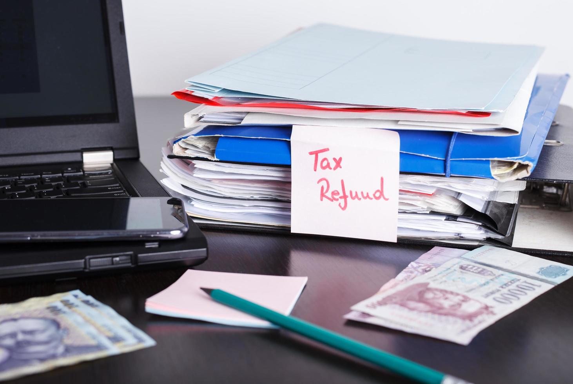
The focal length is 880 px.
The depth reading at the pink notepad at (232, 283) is 529 millimeters.
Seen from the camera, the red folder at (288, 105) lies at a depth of 594 millimeters.
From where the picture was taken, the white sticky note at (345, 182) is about 595 millimeters away.
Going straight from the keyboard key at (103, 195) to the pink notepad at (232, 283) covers 155 millimeters.
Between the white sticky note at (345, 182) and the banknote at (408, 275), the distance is 85 millimeters.
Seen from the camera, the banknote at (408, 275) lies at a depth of 544 millimeters.
